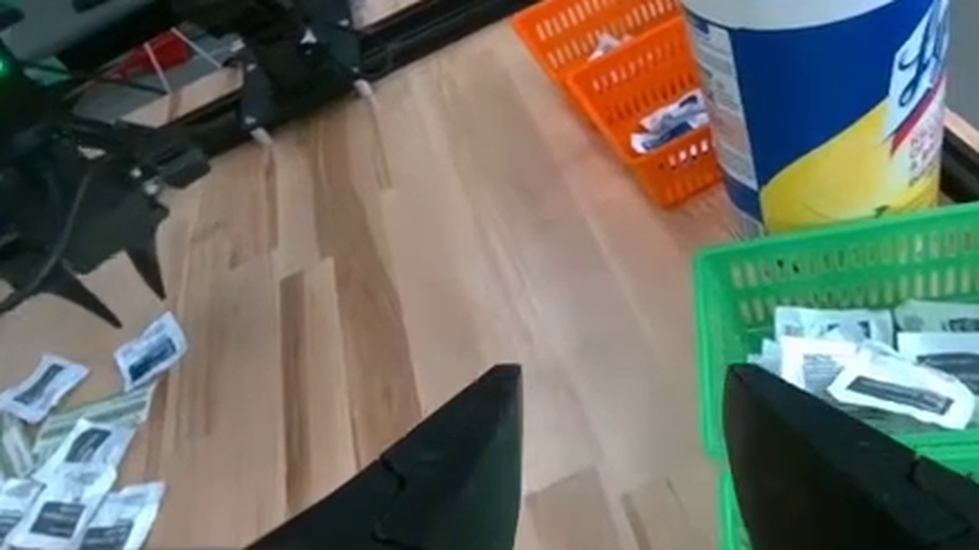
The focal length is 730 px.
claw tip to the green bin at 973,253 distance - 29.2 centimetres
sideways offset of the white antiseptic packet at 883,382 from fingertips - right 12.0 centimetres
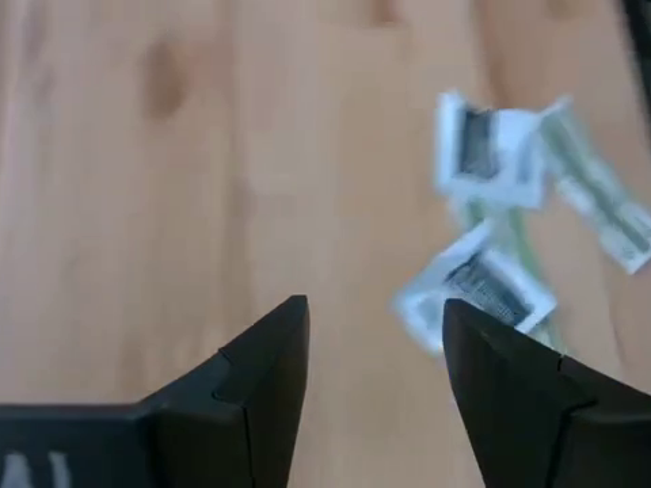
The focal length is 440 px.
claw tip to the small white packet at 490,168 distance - 13.1 centimetres
